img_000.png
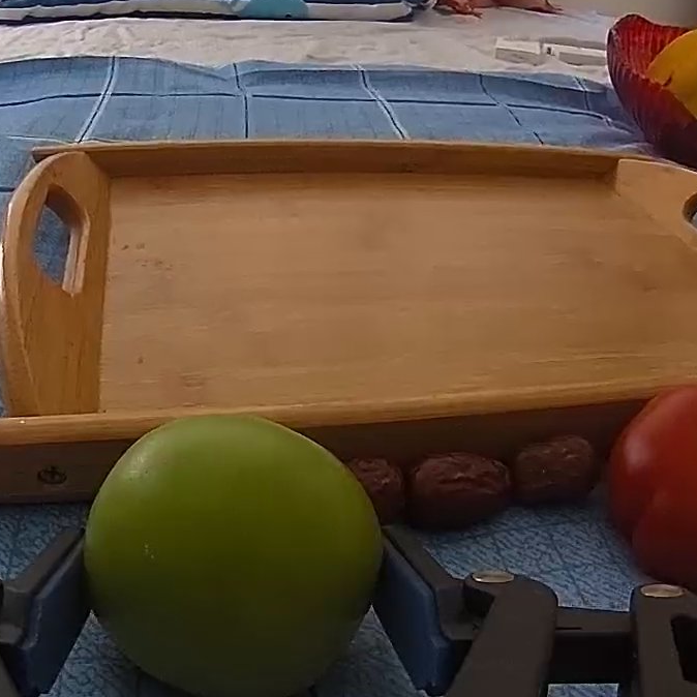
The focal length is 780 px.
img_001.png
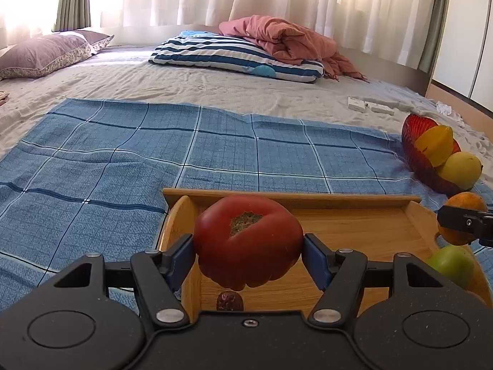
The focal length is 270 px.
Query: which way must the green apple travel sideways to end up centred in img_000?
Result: right
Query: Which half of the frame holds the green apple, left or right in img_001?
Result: right
